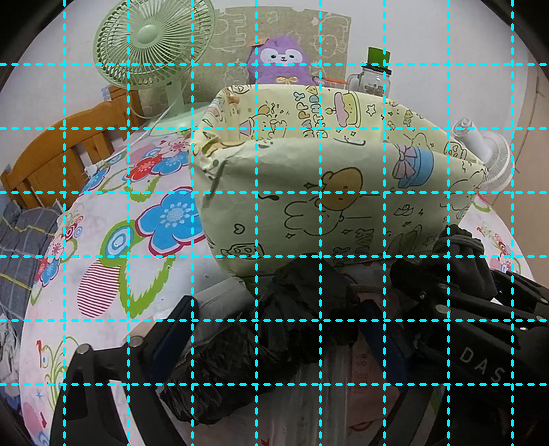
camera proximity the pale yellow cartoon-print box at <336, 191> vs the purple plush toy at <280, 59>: The pale yellow cartoon-print box.
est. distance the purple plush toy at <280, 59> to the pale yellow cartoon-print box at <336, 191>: 42.5 cm.
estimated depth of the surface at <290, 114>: 18.7 cm.
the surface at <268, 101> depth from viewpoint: 17.5 cm.
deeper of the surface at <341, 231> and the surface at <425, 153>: The surface at <341, 231>.
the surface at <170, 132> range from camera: 33.4 cm.
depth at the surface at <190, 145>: 7.0 cm.
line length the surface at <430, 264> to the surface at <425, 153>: 5.9 cm.
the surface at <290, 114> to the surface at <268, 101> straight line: 2.7 cm.
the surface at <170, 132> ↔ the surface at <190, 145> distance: 36.1 cm.
